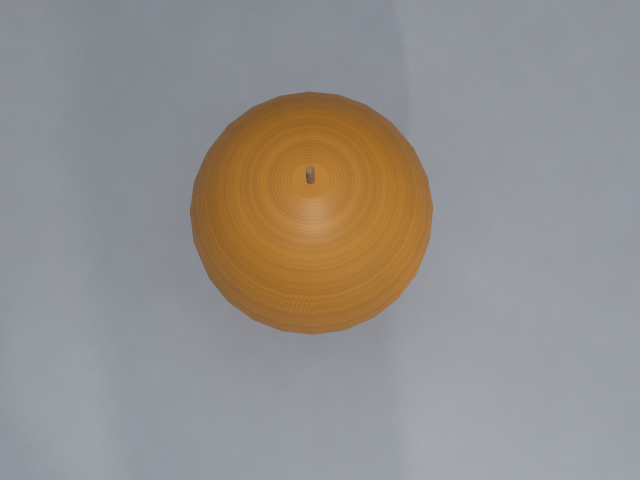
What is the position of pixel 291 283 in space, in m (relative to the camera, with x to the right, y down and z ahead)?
(-0.008, 0.013, 0.399)

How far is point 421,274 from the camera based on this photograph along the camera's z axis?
1.513ft

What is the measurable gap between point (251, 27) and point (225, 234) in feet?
0.366

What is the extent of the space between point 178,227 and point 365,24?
100 millimetres

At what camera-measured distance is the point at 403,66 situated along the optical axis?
0.481 m

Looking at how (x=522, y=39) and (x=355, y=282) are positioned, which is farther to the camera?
(x=522, y=39)

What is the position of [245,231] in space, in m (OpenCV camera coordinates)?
(-0.022, -0.003, 0.398)

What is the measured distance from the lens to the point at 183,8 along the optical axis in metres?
0.487

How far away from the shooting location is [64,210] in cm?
46.8

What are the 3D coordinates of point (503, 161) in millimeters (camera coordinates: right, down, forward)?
(64, -28, 472)

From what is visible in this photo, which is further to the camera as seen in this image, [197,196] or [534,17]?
[534,17]

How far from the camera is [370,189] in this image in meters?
0.398

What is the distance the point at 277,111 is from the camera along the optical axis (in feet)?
1.347

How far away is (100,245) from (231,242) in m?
0.080

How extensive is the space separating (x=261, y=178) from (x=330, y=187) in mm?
21

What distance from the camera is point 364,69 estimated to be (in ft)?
1.577

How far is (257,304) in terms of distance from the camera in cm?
40.9

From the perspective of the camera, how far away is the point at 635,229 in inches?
18.31

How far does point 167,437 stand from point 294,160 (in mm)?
111

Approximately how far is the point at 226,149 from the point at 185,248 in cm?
6.5
